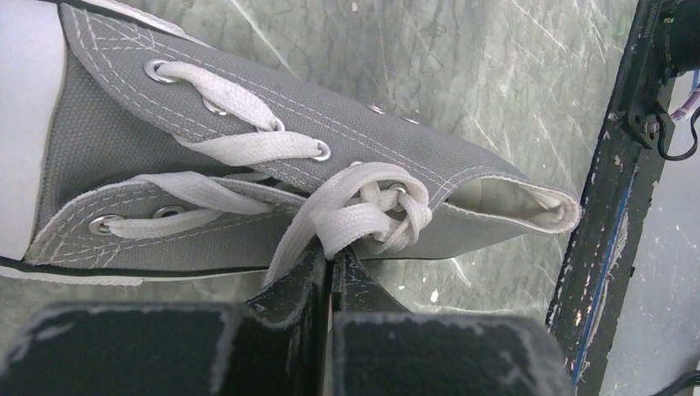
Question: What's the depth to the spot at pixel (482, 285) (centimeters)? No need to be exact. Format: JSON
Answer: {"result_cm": 25}

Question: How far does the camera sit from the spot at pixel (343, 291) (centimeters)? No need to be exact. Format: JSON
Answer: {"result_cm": 9}

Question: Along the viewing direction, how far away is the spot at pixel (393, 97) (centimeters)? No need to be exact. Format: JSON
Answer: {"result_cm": 20}

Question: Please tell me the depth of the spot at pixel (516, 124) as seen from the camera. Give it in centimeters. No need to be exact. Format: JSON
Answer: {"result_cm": 25}

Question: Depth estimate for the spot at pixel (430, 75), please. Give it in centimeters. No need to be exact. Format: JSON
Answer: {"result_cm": 21}

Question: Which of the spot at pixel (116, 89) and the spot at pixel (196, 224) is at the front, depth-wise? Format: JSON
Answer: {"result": "spot at pixel (116, 89)"}

